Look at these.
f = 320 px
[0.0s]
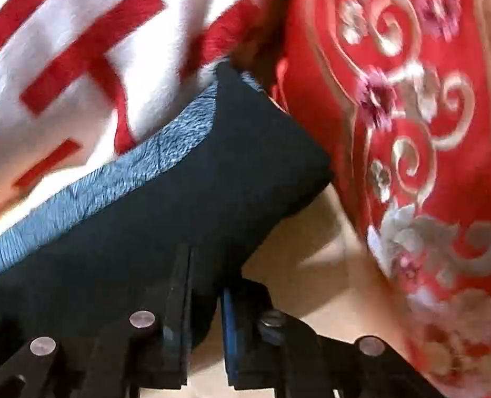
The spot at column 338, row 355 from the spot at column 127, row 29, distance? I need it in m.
0.192
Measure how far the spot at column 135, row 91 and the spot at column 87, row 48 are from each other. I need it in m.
0.043
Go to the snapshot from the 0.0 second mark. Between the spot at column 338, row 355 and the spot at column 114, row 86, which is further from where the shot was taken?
spot at column 114, row 86
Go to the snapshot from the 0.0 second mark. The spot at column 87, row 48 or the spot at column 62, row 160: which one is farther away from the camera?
spot at column 62, row 160
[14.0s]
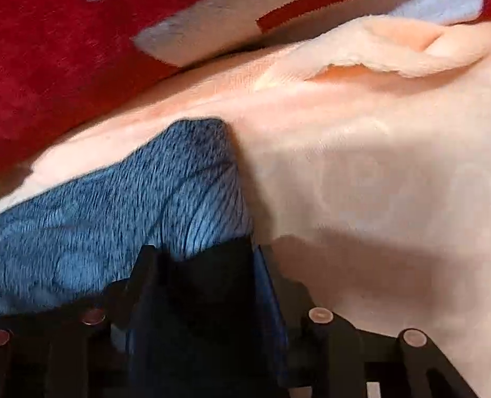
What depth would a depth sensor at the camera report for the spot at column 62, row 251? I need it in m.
0.146
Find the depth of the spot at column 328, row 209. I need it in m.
0.140
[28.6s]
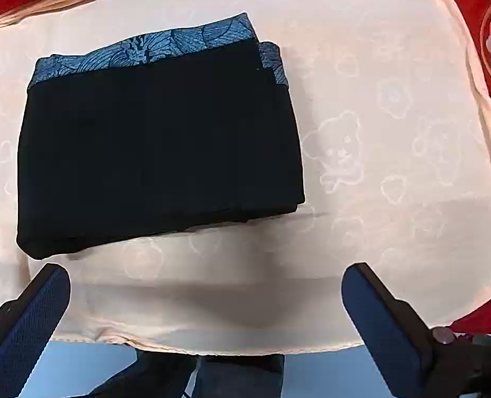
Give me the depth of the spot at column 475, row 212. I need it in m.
0.325
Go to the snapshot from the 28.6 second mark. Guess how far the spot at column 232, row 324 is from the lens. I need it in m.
0.329
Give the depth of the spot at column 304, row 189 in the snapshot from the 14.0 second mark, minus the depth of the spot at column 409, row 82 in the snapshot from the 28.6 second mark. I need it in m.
-0.196
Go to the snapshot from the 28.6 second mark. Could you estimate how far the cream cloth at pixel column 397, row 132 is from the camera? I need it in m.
0.334
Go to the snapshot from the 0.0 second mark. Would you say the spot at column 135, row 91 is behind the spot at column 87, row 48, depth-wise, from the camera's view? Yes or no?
Yes
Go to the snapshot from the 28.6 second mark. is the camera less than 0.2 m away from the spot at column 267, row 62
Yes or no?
No
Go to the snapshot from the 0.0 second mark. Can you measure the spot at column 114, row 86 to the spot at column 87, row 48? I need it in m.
0.032
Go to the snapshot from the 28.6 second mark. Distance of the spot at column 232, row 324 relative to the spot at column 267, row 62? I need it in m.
0.266
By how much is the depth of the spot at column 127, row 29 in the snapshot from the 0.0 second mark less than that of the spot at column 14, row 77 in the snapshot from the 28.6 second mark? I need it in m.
0.200
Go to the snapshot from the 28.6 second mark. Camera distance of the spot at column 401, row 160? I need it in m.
0.331
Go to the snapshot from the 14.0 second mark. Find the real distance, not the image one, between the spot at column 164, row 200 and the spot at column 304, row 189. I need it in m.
0.061
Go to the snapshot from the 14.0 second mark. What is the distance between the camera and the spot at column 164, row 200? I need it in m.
0.130
